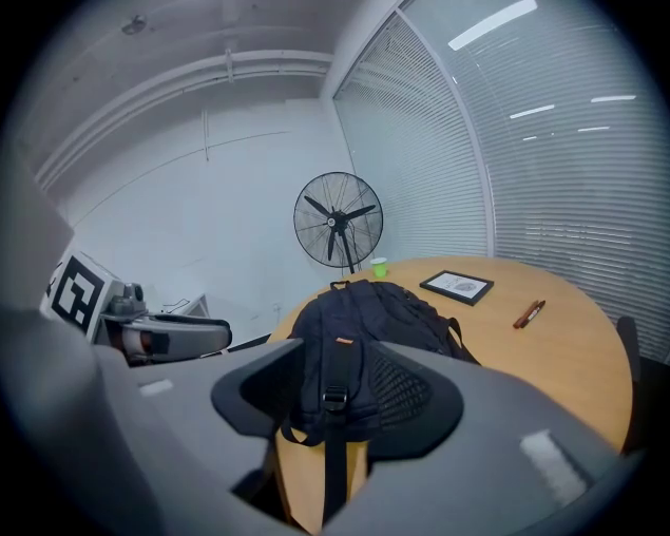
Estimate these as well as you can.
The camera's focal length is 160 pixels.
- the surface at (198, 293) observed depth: 1.3m
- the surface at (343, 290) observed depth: 0.5m
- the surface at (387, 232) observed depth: 1.3m
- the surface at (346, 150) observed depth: 1.4m
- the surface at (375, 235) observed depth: 1.2m
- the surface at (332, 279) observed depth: 1.8m
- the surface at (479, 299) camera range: 0.3m
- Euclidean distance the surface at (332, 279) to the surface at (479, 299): 1.5m
